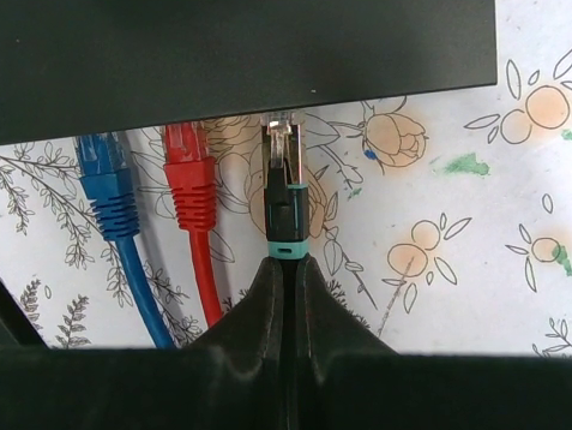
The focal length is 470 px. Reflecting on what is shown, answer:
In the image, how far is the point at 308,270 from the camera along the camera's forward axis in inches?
5.10

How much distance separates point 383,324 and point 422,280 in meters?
0.021

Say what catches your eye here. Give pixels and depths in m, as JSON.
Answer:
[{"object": "blue plug", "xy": [106, 191], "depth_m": 0.147}, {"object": "black plug", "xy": [286, 204], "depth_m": 0.130}, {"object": "switch", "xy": [202, 12], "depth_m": 0.115}, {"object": "red plug", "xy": [191, 185], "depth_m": 0.141}]

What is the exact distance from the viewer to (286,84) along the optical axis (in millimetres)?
116

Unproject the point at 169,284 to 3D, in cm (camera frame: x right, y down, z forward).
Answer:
(-4.2, 2.5, 17.0)

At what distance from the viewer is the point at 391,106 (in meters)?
0.140

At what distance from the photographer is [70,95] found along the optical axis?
4.95 inches

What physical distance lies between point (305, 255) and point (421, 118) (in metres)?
0.054

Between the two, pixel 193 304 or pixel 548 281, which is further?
pixel 193 304

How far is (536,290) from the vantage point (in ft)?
0.480

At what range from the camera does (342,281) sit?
0.517ft

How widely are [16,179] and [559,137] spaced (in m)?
0.181

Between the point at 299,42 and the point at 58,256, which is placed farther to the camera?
the point at 58,256

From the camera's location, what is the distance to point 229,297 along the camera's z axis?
0.167 meters

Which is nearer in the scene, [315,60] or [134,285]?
[315,60]

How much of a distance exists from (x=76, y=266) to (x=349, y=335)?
0.414 feet

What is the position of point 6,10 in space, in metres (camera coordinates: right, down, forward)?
(-0.073, -0.054, 0.123)

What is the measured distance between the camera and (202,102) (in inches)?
4.73
